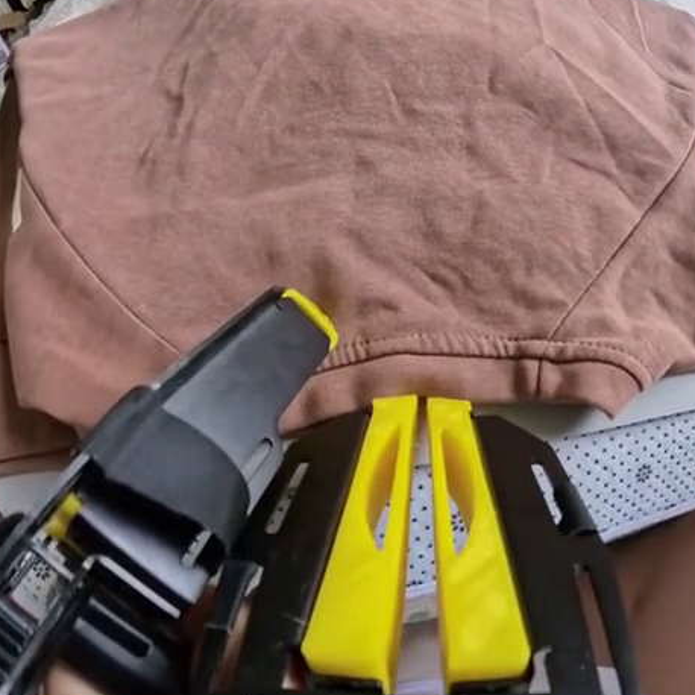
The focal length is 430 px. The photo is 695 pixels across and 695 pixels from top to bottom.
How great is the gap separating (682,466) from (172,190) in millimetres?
314

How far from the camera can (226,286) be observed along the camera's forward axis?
0.627 ft

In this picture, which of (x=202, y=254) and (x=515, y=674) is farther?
(x=202, y=254)

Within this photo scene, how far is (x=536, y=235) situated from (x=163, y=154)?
7.79 inches

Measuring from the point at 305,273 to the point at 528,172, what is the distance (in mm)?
124

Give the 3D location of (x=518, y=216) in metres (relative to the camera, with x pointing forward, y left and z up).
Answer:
(0.192, -0.080, 0.066)

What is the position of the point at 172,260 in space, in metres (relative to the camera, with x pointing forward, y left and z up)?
(0.195, 0.083, 0.042)

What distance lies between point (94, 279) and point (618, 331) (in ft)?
0.80

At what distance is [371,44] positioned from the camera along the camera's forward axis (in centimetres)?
21.5

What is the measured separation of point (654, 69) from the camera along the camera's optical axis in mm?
246

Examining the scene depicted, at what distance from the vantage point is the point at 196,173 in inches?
8.24

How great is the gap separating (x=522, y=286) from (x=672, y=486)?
0.487ft

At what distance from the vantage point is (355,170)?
0.20 metres

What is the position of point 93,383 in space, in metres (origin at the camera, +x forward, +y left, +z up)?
(0.166, 0.108, -0.011)

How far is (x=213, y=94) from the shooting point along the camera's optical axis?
223 mm

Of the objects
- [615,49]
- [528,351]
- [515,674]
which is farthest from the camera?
[615,49]

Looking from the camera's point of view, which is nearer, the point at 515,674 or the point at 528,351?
the point at 515,674

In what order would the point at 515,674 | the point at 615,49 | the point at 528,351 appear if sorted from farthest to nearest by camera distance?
the point at 615,49 > the point at 528,351 > the point at 515,674

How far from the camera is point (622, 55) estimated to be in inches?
9.43

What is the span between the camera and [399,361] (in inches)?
6.88

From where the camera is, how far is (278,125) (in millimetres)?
213

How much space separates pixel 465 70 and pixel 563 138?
0.07m

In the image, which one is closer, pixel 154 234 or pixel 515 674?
pixel 515 674
